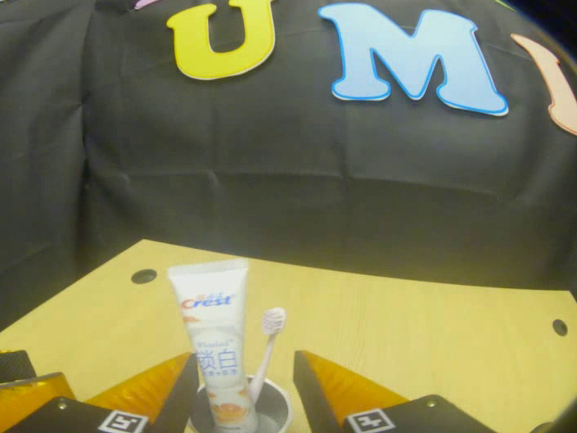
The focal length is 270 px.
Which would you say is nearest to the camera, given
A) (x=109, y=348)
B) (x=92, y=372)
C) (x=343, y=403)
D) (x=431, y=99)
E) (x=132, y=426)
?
(x=132, y=426)

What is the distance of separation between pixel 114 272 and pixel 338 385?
1.633 ft

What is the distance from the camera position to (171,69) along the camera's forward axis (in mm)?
531

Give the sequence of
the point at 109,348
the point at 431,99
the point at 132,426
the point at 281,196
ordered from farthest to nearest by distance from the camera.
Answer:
the point at 281,196, the point at 431,99, the point at 109,348, the point at 132,426

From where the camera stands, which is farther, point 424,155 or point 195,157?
point 195,157

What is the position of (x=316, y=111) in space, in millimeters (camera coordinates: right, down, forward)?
(61, -236, 484)

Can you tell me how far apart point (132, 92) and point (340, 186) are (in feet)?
2.108

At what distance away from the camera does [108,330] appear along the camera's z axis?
282mm

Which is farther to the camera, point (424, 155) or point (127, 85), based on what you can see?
point (127, 85)

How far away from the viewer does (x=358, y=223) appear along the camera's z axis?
0.522 metres

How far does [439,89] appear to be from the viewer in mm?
377

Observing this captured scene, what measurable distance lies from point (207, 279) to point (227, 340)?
3.8 centimetres

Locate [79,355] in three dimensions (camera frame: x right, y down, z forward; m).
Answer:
(-0.277, 0.210, 0.221)

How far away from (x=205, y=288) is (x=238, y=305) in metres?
0.020

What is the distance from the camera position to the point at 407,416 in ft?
0.191

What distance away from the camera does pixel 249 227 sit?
598mm

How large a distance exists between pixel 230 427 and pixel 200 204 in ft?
1.878

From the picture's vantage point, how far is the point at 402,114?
43.0 cm

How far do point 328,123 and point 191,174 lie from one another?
349mm

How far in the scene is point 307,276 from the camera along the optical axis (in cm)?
45.6

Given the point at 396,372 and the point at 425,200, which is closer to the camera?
the point at 396,372

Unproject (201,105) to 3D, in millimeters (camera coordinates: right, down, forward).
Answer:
(-191, -301, 544)

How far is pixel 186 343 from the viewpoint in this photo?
286 mm
